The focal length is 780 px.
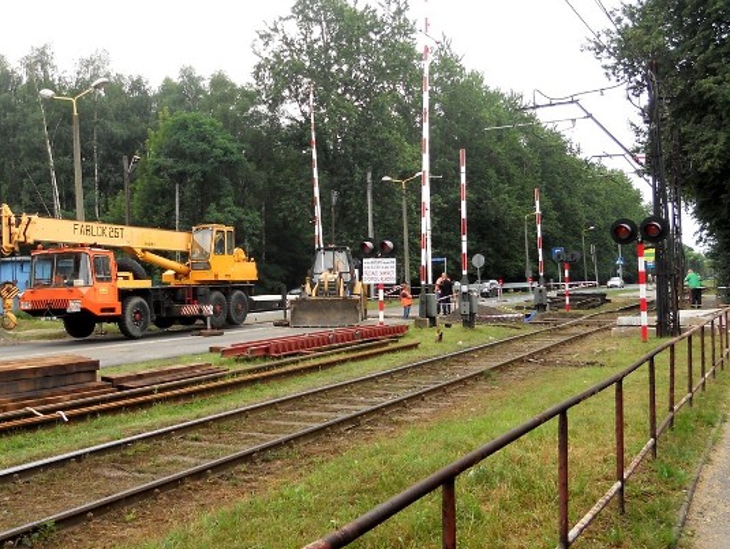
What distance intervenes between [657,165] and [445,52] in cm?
5247

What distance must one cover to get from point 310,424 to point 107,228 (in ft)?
50.0

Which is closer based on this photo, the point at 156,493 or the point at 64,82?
the point at 156,493

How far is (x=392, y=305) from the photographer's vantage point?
42963 mm

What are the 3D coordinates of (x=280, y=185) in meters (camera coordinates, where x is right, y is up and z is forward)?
(-5.78, 6.07, 52.25)

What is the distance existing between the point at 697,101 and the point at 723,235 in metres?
7.11

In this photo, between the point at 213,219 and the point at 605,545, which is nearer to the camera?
the point at 605,545

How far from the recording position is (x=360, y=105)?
50143 mm

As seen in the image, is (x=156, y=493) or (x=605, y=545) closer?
(x=605, y=545)

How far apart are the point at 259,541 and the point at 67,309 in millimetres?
17126

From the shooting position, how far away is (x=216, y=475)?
703cm

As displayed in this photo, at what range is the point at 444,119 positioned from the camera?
66337mm

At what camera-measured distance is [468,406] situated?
10.6 metres

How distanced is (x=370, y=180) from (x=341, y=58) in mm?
10385

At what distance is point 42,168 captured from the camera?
49554 mm

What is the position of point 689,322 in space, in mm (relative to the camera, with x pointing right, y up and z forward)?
(8599, -1292, 21694)

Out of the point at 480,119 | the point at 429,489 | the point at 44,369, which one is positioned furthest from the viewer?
the point at 480,119

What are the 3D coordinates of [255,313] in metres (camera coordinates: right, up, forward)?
(-5.58, -1.97, 39.07)

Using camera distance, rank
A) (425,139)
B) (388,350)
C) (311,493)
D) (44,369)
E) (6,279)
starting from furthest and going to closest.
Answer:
(6,279) > (425,139) > (388,350) > (44,369) > (311,493)

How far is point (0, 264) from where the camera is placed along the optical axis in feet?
119

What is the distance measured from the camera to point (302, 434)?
27.8 ft

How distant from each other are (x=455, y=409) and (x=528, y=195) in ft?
206

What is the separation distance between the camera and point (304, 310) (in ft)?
84.4
